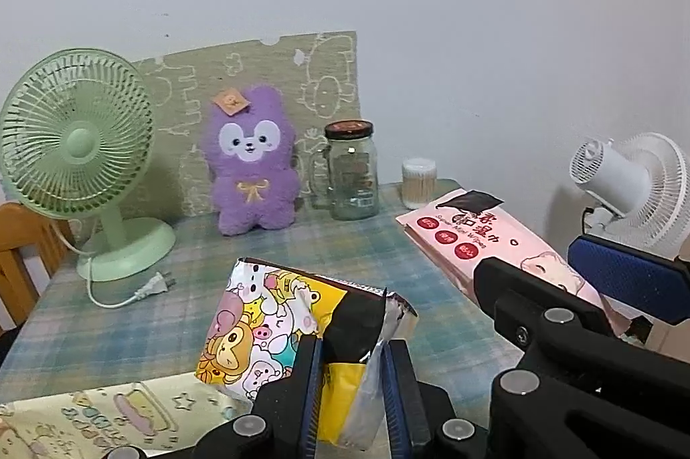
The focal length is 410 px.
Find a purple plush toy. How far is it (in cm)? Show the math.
Location: (245, 147)
Endpoints: (209, 165), (291, 153)
Size in pixels = √((291 - 209)² + (165 - 153)²) = 83 px
Real size ≈ 12.7 cm
Distance from the camera = focal length · real size / size in pixels = 410 · 12.7 / 83 = 62.7 cm
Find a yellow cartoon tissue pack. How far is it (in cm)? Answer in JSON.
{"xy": [268, 307], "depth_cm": 14.3}
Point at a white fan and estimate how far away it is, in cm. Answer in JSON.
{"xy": [643, 180], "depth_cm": 64.1}
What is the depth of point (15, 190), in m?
0.378
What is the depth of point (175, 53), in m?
0.559
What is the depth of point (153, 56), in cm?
55.2
